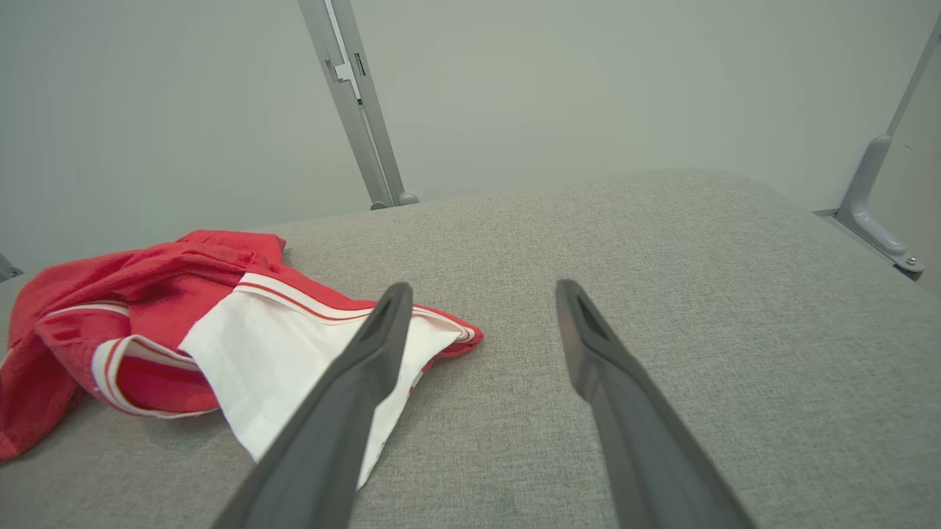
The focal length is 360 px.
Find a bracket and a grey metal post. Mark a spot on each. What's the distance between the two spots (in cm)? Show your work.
Bracket: at (858, 203), depth ~ 71.1 cm
Grey metal post: at (360, 111), depth ~ 65.5 cm
Difference in the image plane ~ 100.4 cm
Depth difference = 71.1 - 65.5 = 5.6 cm
Total distance = sqrt(difference in the image plane**2 + depth difference**2) = sqrt(100.4**2 + 5.6**2) = 100.6 cm
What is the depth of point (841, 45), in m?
0.57
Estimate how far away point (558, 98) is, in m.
0.64
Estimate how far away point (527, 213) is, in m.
0.37
